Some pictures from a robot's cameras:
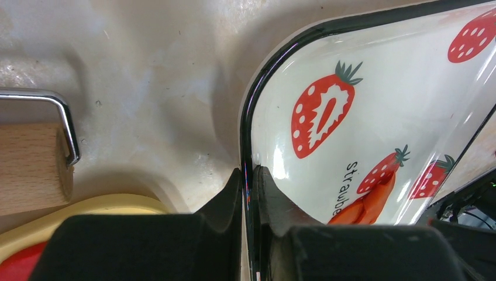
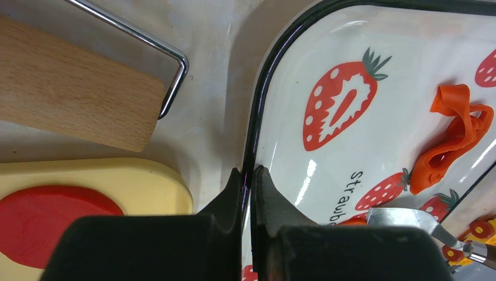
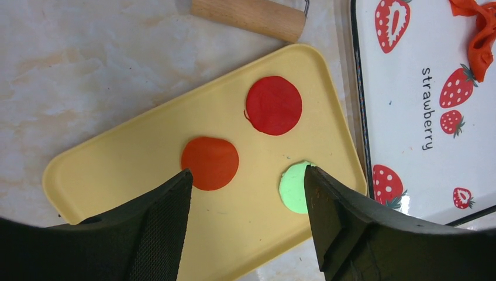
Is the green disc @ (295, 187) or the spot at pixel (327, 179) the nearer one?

The spot at pixel (327, 179).

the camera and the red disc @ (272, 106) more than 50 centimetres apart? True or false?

False.

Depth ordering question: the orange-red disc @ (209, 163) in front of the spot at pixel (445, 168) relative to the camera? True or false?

True.

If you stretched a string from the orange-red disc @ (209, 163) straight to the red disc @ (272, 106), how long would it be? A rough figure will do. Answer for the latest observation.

9 centimetres.

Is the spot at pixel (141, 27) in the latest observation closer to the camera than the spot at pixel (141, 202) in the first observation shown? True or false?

False.

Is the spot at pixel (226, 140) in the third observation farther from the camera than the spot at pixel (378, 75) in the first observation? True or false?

True.

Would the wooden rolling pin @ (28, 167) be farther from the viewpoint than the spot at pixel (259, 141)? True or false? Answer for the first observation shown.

False.

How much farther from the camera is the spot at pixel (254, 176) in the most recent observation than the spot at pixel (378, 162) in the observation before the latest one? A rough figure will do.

9 centimetres.

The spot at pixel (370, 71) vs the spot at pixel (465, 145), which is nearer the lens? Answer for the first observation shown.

The spot at pixel (370, 71).

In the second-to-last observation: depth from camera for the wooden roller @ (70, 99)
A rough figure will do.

8 centimetres.

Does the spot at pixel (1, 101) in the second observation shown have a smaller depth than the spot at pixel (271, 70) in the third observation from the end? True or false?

True.

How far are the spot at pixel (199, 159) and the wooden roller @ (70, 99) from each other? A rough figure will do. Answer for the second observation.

7 centimetres.

